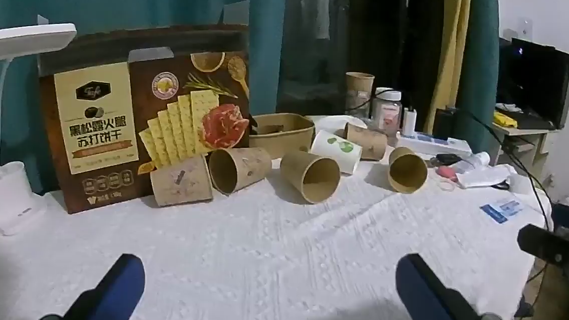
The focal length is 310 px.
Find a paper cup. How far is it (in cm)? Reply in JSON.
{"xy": [315, 175], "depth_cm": 48.3}
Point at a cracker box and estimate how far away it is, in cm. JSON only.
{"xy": [131, 103], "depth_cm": 40.4}
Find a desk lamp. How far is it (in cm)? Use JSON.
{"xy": [14, 207], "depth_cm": 36.0}
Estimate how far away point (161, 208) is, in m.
0.438
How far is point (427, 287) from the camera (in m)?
0.078
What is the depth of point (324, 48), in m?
1.384
